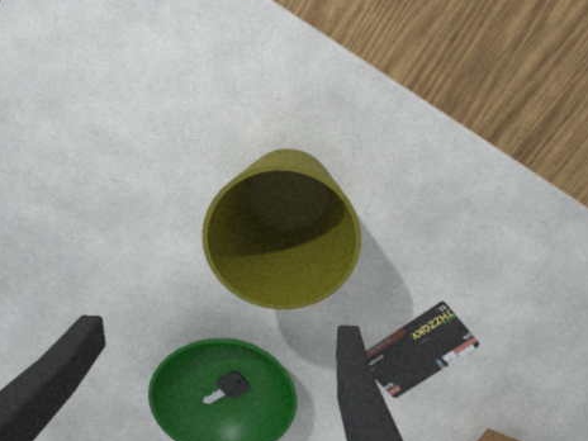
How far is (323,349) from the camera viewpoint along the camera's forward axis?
42.6cm

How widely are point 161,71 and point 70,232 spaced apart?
5.42 inches

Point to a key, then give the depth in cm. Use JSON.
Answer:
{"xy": [228, 387], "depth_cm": 43.4}

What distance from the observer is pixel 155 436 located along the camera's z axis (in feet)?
1.53

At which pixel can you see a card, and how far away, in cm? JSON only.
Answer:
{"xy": [420, 350], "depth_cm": 42.3}

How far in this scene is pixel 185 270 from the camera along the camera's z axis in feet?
1.32

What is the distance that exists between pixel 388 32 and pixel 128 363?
813 millimetres

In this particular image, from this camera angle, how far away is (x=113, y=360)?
436 mm

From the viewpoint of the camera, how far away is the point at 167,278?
40.5 cm

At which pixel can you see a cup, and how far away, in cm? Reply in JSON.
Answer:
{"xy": [281, 232], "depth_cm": 38.0}

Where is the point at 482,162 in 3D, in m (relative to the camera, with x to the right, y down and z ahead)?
(0.131, -0.040, 0.363)

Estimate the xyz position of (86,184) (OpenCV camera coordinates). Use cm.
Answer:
(-14.4, -2.5, 37.9)

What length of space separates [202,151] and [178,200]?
4.1 centimetres

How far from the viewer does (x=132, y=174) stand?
1.229 feet

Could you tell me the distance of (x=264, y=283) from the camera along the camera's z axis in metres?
0.33

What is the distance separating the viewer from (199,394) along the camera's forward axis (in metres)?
0.44

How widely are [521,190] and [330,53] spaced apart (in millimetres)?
165

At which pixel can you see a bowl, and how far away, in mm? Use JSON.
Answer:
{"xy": [224, 415], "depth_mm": 446}
